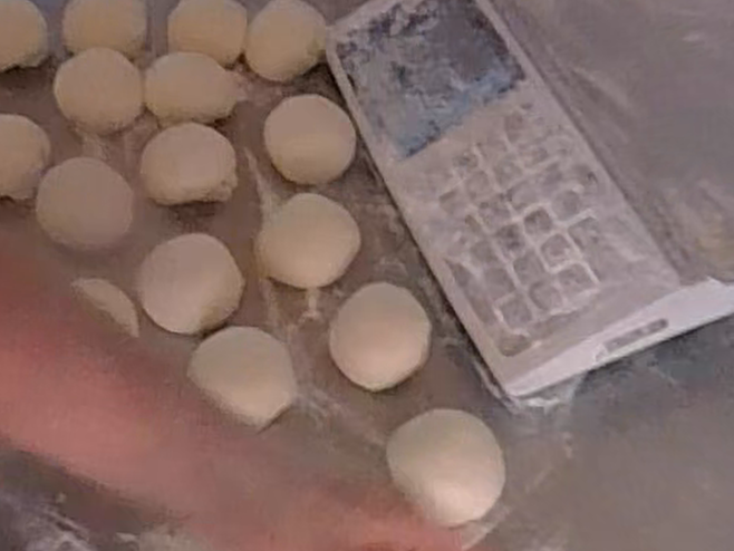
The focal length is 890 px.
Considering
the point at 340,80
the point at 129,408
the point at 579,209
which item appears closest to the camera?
the point at 129,408

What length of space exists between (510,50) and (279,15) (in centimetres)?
17.7

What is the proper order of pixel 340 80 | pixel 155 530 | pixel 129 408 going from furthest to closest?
1. pixel 340 80
2. pixel 155 530
3. pixel 129 408

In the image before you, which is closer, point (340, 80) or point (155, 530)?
point (155, 530)

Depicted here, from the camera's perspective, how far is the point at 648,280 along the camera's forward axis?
20.56 inches

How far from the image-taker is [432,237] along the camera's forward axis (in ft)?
1.92

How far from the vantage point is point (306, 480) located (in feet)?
1.10

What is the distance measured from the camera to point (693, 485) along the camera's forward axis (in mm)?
550

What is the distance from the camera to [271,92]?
0.66 meters

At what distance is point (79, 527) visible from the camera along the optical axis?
0.49 metres

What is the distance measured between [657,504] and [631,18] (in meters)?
0.30

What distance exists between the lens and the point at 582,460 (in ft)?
1.80

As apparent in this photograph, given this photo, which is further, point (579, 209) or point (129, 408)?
point (579, 209)

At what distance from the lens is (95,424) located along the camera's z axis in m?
0.34

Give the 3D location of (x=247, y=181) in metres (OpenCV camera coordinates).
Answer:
(-0.086, -0.067, 0.626)

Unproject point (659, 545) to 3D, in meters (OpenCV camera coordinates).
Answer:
(0.164, 0.152, 0.530)

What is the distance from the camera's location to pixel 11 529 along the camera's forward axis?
1.598 ft

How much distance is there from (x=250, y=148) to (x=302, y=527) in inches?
14.39

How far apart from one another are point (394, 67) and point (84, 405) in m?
0.38

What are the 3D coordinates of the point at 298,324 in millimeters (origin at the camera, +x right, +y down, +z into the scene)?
(-45, 30, 571)

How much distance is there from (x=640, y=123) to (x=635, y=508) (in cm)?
22.9

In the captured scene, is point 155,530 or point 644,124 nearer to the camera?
point 155,530

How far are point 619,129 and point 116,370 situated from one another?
357 mm
